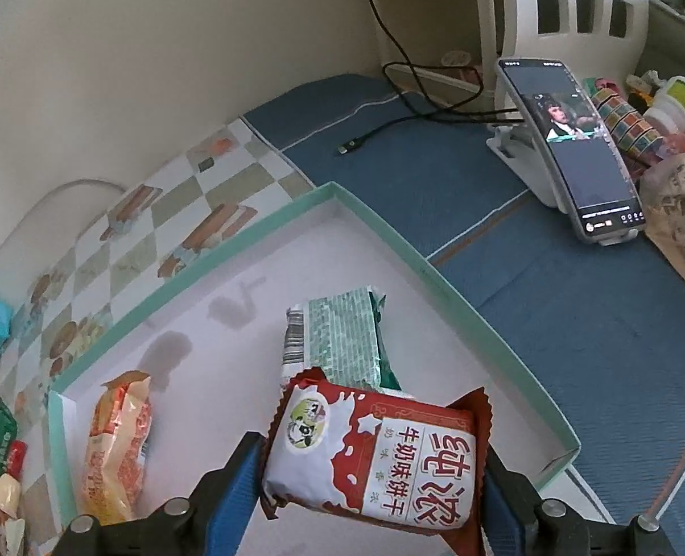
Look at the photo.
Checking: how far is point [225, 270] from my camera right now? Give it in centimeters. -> 25.4
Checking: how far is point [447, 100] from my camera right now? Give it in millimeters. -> 370
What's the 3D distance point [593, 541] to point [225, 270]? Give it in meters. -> 0.262
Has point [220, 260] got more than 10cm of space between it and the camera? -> yes
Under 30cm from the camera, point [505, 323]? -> yes
